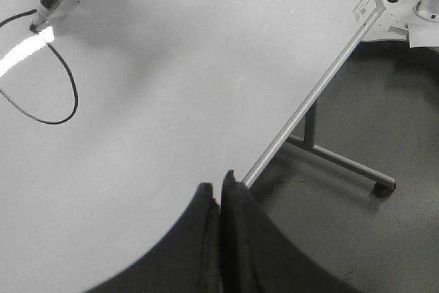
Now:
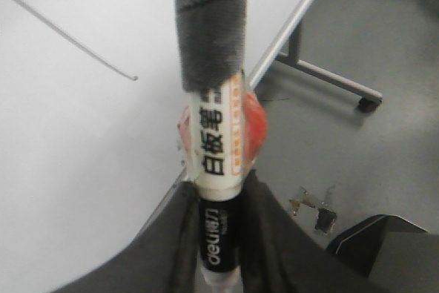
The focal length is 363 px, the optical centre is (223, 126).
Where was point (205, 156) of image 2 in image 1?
moved
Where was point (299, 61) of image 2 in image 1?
[314, 146]
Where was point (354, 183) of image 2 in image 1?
[372, 269]
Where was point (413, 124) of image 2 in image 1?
[429, 212]
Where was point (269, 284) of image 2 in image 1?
on the gripper
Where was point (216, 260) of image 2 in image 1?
moved
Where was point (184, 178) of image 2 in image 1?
hidden
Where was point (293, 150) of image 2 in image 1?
[309, 231]
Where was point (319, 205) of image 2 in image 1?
hidden
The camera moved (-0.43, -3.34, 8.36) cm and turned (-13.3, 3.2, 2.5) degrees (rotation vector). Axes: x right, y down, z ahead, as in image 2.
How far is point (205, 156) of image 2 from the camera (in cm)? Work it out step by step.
In image 1: it moved, so can't triangulate
Depth: about 10.9 cm
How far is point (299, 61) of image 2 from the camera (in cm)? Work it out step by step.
In image 1: (314, 146)
Lens distortion: small
Corrected for the turn = (314, 146) rotated by (13.3, -3.2, -2.5) degrees = (293, 58)
Disparity in x = 293 - 299 = -6 px, too small to triangulate
Depth: about 136.0 cm
